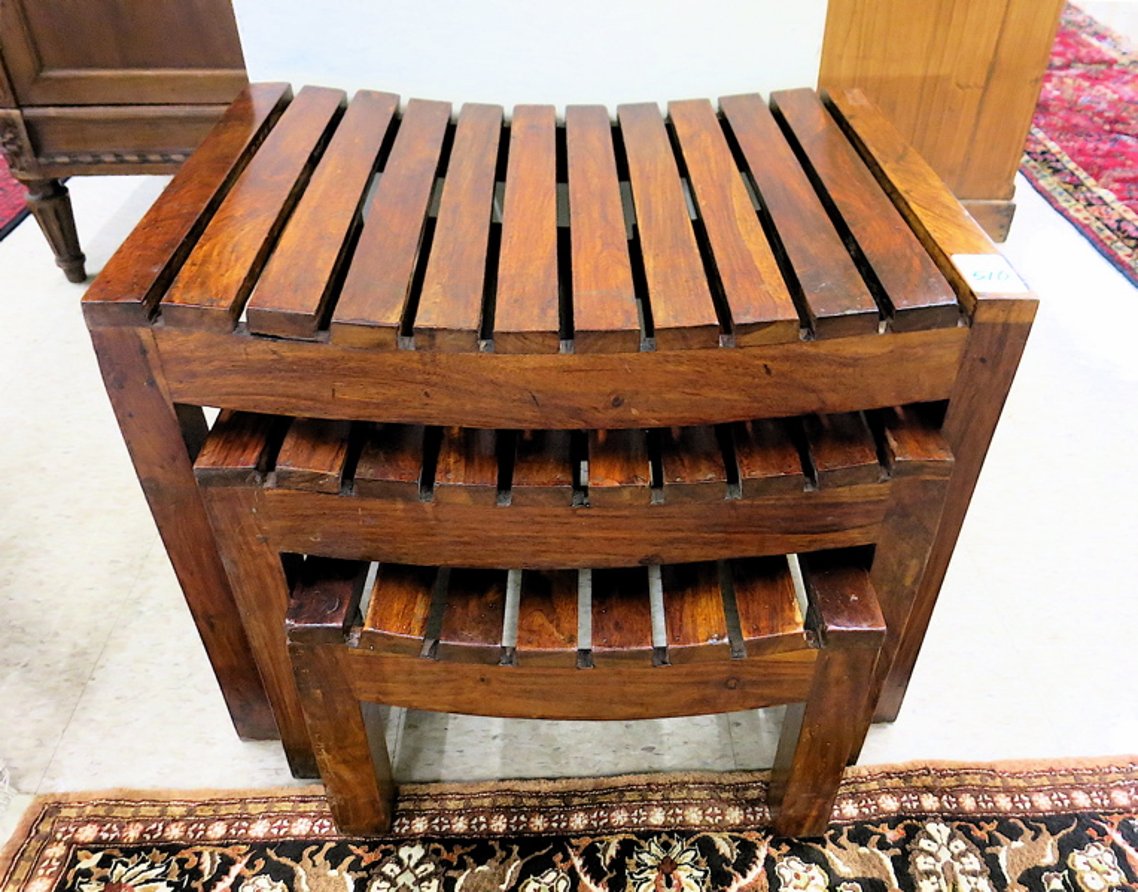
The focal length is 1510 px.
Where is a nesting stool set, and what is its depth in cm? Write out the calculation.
Pixel: (560, 413)
Edge pixels: (113, 398), (992, 420)
Size in the image = √((992 − 113)² + (420 − 398)²) = 879 px
True size ≈ 52.8 cm
Depth = focal length × true size / size in the image = 1510 × 52.8 / 879 = 90.7 cm
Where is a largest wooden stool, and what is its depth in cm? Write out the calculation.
Pixel: (538, 301)
Edge pixels: (91, 331), (1007, 271)
Size in the image = √((1007 − 91)² + (331 − 271)²) = 918 px
True size ≈ 54.4 cm
Depth = focal length × true size / size in the image = 1510 × 54.4 / 918 = 89.5 cm
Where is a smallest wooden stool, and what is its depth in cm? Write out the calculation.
Pixel: (589, 666)
Edge pixels: (294, 661), (875, 661)
Size in the image = 875 − 294 = 581 px
True size ≈ 35.7 cm
Depth = focal length × true size / size in the image = 1510 × 35.7 / 581 = 92.8 cm
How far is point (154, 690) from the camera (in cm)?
111.2
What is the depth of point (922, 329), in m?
0.854
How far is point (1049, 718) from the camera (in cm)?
109.0
